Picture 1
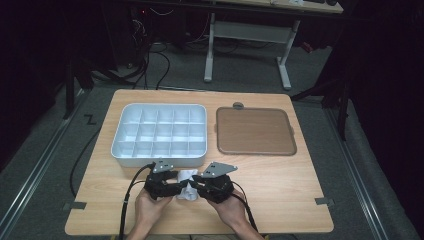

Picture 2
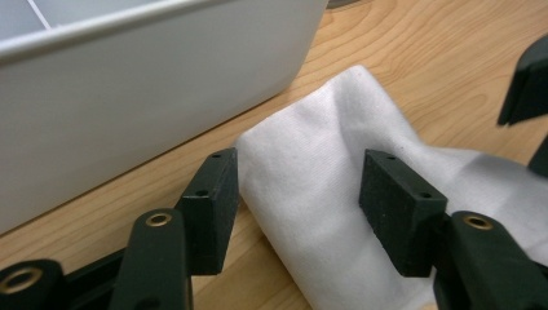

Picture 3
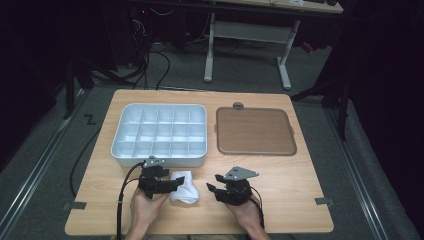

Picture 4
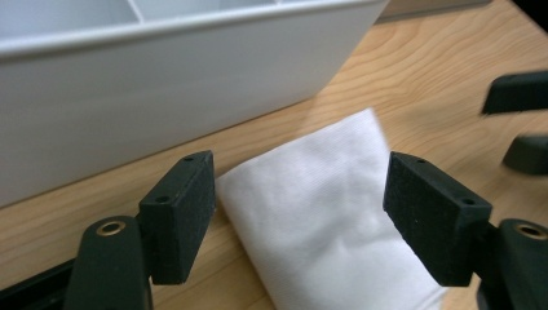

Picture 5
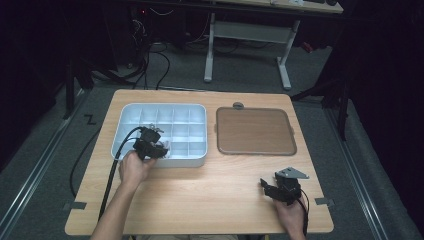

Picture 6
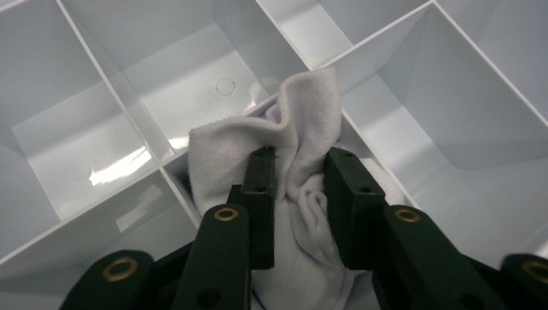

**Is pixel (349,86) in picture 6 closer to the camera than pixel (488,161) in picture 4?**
Yes

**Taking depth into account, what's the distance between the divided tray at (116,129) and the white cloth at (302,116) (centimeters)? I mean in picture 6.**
17.5

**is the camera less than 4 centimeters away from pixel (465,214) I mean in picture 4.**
No

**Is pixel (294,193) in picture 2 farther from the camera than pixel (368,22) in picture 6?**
No

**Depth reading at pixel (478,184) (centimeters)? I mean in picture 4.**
29.2

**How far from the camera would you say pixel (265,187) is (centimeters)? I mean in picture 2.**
14.2

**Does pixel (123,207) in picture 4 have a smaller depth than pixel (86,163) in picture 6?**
Yes

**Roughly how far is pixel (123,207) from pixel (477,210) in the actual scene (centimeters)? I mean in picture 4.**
18.1

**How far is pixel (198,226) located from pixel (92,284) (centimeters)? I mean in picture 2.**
2.6

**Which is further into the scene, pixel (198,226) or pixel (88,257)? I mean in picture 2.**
pixel (88,257)

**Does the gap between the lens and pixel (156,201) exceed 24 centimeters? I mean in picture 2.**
No

